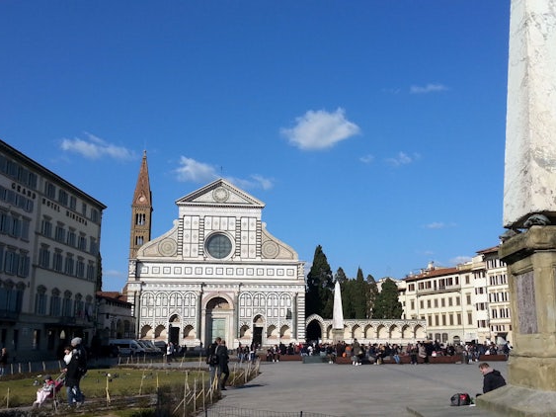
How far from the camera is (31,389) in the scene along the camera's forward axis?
1937cm

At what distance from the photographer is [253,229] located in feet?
229

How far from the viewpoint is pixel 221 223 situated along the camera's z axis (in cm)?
6974

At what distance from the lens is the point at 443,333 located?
248 ft

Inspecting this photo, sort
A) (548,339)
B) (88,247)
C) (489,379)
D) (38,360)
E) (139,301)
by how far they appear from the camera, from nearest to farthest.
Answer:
(548,339), (489,379), (38,360), (88,247), (139,301)

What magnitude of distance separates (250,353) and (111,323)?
2784 cm

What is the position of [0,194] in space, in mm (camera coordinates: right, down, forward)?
(-17705, -912, 38965)

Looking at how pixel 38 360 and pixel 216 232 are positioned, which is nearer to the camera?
pixel 38 360

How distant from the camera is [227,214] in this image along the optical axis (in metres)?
69.9

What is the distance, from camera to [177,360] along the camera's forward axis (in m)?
43.7

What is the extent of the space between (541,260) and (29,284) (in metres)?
40.9

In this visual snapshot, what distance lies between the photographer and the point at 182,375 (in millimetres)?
24811

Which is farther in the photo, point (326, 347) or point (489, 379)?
point (326, 347)

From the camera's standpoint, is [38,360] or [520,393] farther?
[38,360]

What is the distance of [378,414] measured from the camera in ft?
33.6

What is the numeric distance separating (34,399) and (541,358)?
44.2ft

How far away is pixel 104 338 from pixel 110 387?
43.3 metres

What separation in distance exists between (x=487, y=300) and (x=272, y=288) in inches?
980

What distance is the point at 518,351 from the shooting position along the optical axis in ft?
24.9

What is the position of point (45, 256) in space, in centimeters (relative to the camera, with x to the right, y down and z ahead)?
(-1702, 352, 4470)

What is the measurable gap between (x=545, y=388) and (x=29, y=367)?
105 ft

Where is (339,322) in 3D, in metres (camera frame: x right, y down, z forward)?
(4.66, 8.68, 45.59)

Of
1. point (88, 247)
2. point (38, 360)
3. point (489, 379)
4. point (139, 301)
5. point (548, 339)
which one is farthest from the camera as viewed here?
point (139, 301)
